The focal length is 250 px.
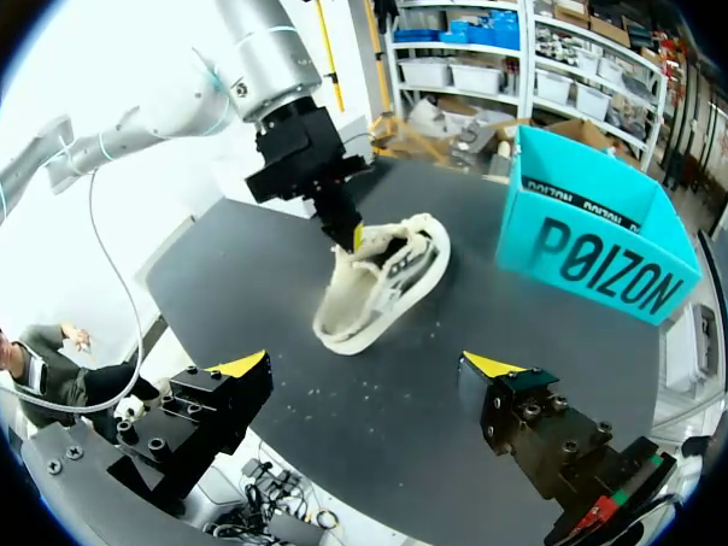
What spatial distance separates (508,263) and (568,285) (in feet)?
0.382

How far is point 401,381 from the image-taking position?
304 millimetres

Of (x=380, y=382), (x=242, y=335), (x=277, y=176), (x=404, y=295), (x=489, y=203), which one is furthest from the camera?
(x=489, y=203)

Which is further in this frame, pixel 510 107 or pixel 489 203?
pixel 510 107

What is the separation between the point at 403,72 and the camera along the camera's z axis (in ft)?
5.856

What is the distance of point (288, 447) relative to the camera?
0.266 meters

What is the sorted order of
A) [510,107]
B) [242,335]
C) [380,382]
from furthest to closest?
[510,107]
[242,335]
[380,382]

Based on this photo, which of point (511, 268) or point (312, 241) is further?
point (312, 241)

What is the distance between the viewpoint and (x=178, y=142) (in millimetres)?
1051

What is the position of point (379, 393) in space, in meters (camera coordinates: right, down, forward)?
(0.019, 0.154, 0.299)

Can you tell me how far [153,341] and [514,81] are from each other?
3.342m

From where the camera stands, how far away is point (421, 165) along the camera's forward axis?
0.609 m

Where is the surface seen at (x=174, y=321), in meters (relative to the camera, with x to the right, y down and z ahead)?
(-0.411, 0.106, 0.433)

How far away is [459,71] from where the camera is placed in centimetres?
144.3

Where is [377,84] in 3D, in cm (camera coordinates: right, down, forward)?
(12.5, -176.5, 191.7)

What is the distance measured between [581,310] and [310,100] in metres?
0.484

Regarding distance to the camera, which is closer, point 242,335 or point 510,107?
point 242,335

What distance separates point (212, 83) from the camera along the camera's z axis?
6.76 inches

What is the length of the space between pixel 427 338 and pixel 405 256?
117 millimetres

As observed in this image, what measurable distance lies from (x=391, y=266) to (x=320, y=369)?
0.171 metres

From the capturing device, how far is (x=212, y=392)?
62 mm

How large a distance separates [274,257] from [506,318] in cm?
43.1

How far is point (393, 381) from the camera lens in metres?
0.305
